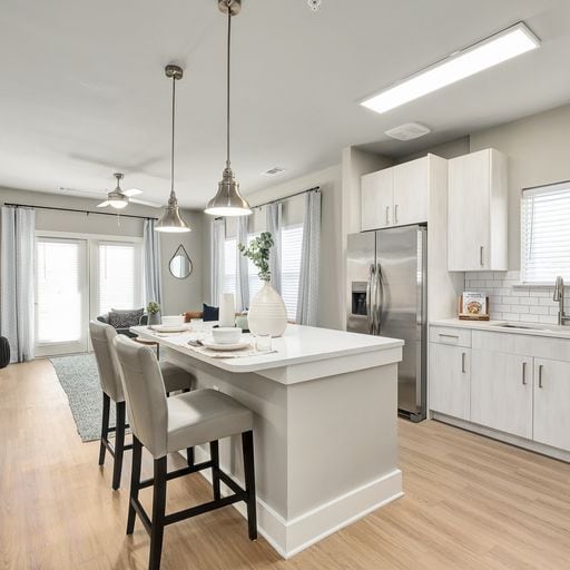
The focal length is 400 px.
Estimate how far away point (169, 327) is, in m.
2.707
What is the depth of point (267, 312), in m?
2.410
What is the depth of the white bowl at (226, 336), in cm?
201.2
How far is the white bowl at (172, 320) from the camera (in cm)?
286.9
